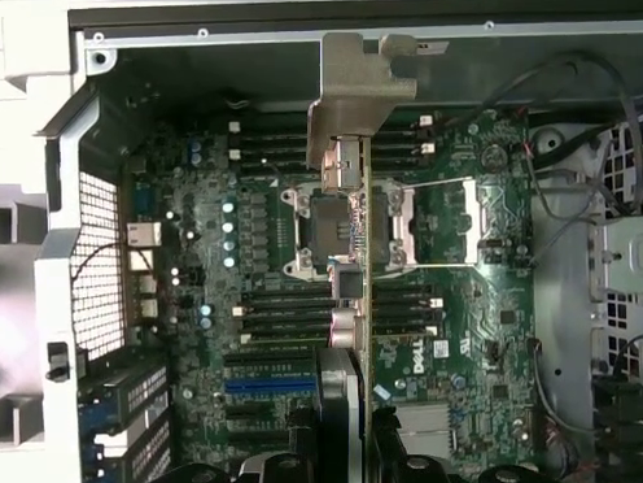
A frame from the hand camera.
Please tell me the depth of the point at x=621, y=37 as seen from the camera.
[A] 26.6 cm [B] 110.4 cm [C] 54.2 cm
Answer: A
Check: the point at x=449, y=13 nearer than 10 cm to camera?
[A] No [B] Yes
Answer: A
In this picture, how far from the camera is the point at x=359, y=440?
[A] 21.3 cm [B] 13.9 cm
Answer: B
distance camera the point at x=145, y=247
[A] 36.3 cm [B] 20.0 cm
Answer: A
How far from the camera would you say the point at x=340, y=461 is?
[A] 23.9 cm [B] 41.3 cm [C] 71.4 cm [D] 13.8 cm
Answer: D
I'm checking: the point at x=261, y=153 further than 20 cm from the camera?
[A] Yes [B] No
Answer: A
